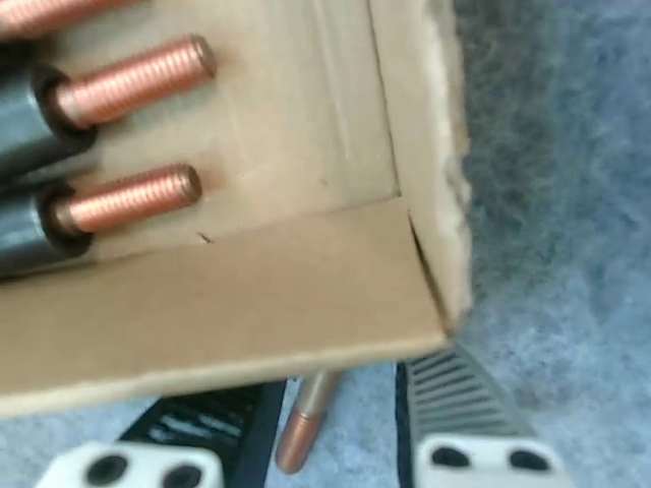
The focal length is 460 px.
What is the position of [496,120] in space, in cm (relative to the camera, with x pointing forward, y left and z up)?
(11.0, -4.1, 2.9)

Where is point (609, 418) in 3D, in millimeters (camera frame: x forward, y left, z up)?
(142, -88, -54)

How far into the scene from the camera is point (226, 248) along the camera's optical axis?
0.400 ft

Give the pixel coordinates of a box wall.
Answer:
(223, 304)

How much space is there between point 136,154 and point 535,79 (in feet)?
0.331

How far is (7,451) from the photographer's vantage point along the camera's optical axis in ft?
0.544

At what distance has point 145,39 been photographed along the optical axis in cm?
11.2

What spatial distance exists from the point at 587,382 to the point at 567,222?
53 mm

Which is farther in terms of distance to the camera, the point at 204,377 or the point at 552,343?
the point at 552,343

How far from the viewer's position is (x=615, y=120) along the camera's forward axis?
10.8 centimetres

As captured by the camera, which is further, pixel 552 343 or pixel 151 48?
pixel 552 343

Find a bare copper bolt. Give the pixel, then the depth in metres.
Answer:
(299, 427), 0.144 metres

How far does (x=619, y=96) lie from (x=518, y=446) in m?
0.082

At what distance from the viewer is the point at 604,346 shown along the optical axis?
13.2cm

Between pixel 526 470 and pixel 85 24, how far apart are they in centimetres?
13.3

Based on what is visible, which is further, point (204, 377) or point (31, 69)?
point (31, 69)

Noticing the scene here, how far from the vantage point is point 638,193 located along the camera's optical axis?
11.4 centimetres

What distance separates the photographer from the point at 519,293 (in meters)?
0.128

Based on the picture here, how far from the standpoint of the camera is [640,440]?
0.145m
